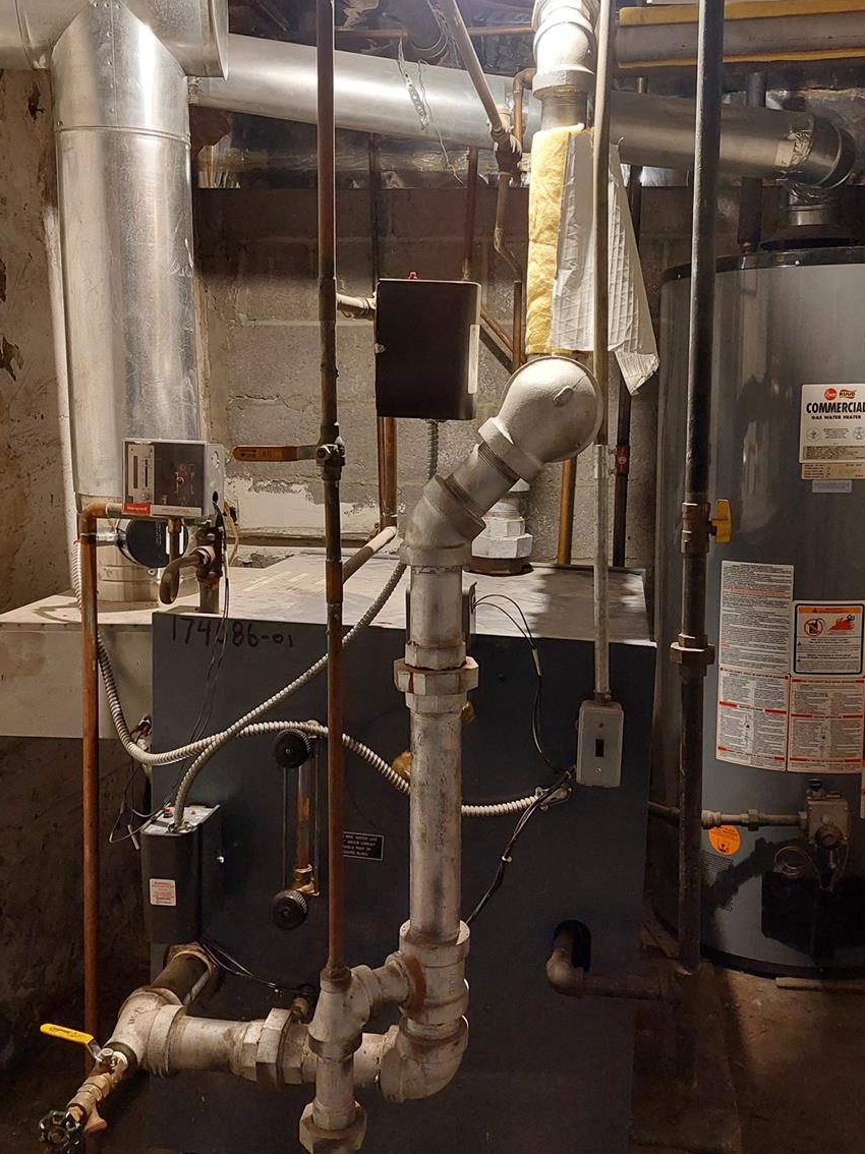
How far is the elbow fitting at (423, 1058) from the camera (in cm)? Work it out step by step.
Endpoints: (381, 1059), (463, 1058)
Real size ≈ 9.7 cm
Apparent size = √((463 - 381)² + (1059 - 1058)²) = 82 px
Focal length ≈ 1080 px
Depth = focal length · real size / apparent size = 1080 · 9.7 / 82 = 127.8 cm
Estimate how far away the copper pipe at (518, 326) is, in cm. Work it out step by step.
Endpoints: (519, 279), (517, 368)
Real size ≈ 19.0 cm
Apparent size = √((519 - 517)² + (368 - 279)²) = 89 px
Depth = focal length · real size / apparent size = 1080 · 19.0 / 89 = 230.6 cm
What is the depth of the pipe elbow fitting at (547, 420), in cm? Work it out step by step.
Endpoints: (493, 457), (590, 372)
Real size ≈ 14.7 cm
Apparent size = √((590 - 493)² + (457 - 372)²) = 129 px
Depth = focal length · real size / apparent size = 1080 · 14.7 / 129 = 123.1 cm
